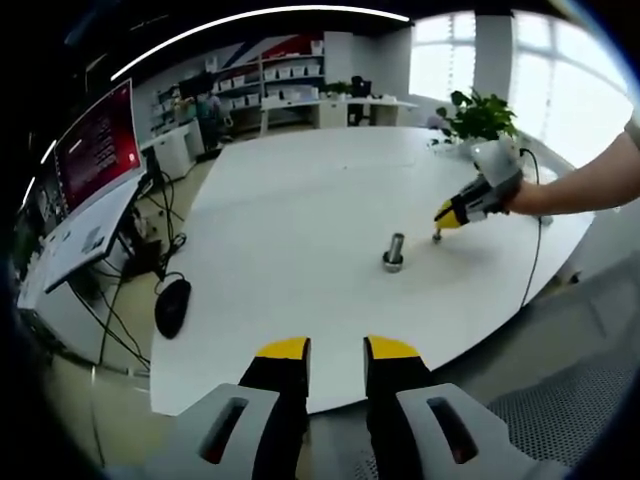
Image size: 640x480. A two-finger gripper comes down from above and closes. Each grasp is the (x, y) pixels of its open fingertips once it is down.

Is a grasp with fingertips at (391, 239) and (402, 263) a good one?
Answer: Yes

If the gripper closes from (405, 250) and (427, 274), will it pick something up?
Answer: No

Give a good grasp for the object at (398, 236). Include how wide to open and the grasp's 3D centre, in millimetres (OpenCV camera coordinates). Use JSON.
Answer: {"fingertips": [[383, 250], [406, 252]], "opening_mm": 37, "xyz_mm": [98, 11, 328]}

